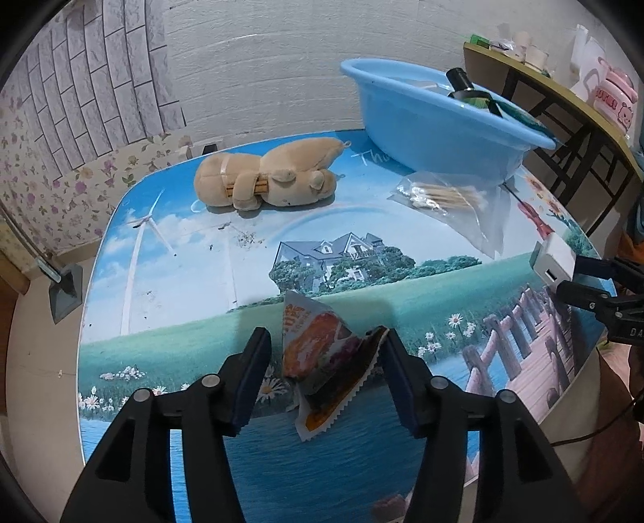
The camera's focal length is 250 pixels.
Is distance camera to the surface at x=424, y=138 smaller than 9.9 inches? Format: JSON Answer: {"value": true}
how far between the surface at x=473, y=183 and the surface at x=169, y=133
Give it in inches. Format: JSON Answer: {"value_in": 31.3}
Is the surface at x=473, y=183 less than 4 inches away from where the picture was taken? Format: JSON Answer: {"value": false}
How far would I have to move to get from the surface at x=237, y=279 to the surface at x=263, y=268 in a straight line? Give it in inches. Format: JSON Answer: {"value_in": 0.7}
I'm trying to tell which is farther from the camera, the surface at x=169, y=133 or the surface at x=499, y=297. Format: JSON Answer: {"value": "surface at x=169, y=133"}
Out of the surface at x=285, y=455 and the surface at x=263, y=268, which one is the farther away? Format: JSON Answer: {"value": "surface at x=263, y=268"}
